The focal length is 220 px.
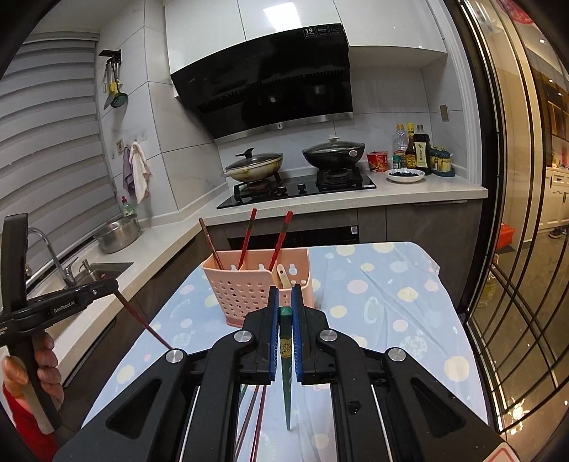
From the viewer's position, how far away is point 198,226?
0.931 meters

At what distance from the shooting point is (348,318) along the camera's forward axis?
1.277ft

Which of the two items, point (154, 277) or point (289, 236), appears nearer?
point (154, 277)

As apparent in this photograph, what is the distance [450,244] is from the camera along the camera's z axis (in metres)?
0.821

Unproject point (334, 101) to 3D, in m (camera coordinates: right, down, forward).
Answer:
(0.269, -0.769, 1.043)

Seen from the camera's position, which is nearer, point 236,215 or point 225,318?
point 225,318

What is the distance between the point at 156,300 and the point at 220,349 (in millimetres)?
747

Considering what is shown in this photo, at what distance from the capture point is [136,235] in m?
0.936

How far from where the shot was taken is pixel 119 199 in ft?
3.382

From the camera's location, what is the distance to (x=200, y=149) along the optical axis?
1.185 m

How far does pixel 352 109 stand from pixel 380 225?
0.720m

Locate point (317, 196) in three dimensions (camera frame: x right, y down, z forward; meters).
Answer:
(0.132, -0.178, 0.910)

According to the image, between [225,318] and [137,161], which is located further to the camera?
[137,161]

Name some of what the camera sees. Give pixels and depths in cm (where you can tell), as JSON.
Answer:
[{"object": "pale utensil handle", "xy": [283, 275], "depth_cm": 39.6}, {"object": "green chopstick", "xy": [286, 373]}]

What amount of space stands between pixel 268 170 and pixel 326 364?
109.1 cm

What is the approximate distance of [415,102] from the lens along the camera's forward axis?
1017mm

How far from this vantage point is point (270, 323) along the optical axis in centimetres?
8.8

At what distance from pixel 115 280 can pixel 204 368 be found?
222mm
